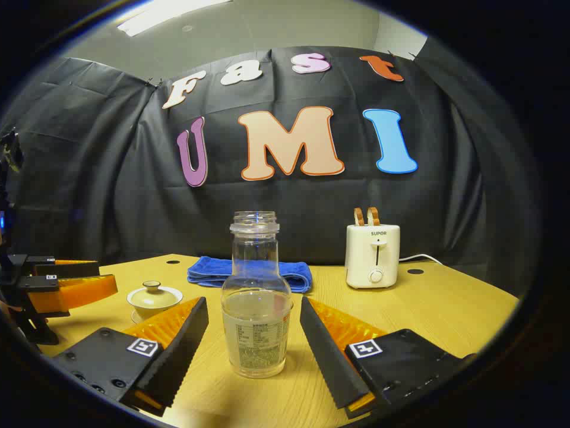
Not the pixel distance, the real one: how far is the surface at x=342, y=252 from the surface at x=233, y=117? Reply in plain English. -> Around 0.739 m.
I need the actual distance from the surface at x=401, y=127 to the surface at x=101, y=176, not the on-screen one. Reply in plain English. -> My estimate is 1.368 m.
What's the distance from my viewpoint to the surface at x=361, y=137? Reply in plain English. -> Estimated at 0.597 m.
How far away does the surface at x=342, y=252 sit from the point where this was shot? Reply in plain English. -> Roughly 0.640 m from the viewpoint.
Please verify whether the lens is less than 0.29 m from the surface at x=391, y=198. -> no
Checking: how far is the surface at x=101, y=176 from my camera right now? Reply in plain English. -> 0.580 m or so.
